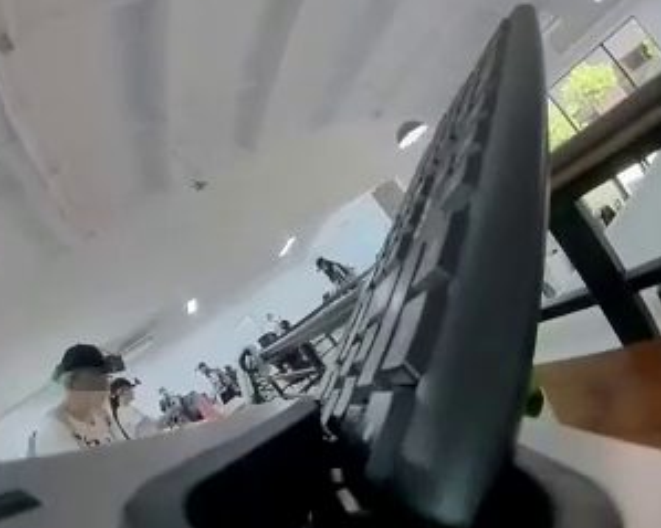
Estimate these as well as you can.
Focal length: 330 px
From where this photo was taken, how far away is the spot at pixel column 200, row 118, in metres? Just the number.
3.41
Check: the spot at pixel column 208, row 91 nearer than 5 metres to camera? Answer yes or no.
yes
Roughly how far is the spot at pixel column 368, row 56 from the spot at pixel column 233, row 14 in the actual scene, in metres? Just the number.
2.16
